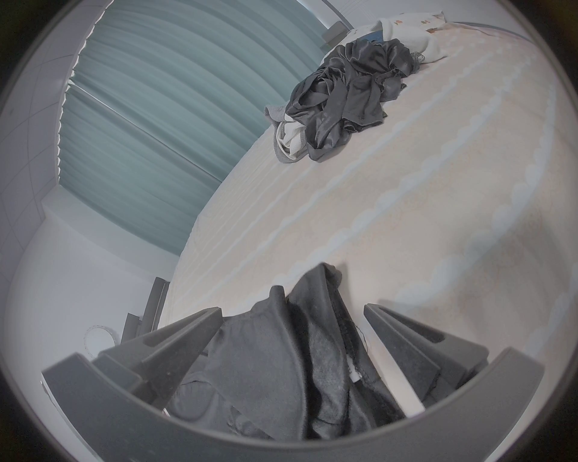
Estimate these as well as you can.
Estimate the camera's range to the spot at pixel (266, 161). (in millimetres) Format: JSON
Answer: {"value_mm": 480}
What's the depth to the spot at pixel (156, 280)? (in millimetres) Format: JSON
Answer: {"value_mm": 1762}
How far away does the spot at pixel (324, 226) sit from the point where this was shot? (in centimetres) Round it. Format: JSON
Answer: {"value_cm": 17}
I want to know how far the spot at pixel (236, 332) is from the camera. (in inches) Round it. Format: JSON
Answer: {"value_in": 7}
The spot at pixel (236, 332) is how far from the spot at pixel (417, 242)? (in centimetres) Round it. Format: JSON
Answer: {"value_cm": 22}
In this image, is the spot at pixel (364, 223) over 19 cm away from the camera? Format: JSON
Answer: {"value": false}
